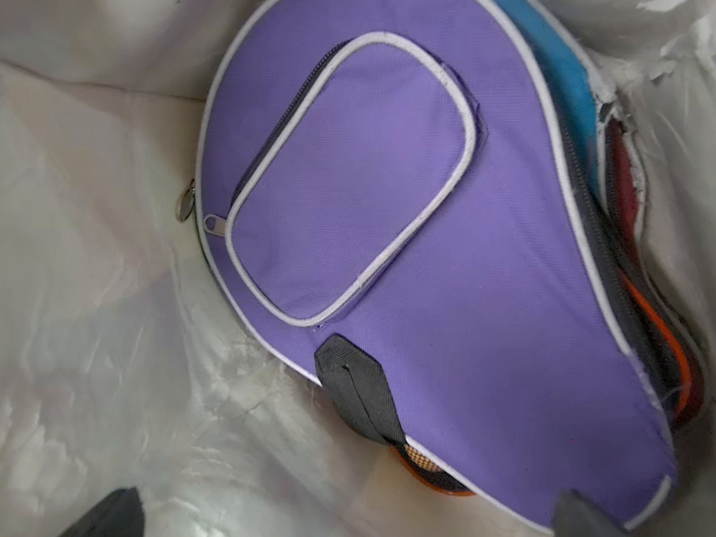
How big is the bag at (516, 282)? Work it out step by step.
True size ~ 24.8 cm
Opposite edges: (244, 26), (669, 426)
Apparent size = sqrt((669 - 244)**2 + (426 - 26)**2) = 584 px
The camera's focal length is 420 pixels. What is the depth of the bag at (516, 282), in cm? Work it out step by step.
Depth = focal length * true size / apparent size = 420 * 24.8 / 584 = 17.8 cm
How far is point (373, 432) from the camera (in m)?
0.228
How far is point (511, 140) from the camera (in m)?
0.164
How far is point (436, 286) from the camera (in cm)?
18.8
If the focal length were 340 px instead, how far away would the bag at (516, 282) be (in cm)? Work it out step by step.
Depth = focal length * true size / apparent size = 340 * 24.8 / 584 = 14.4 cm
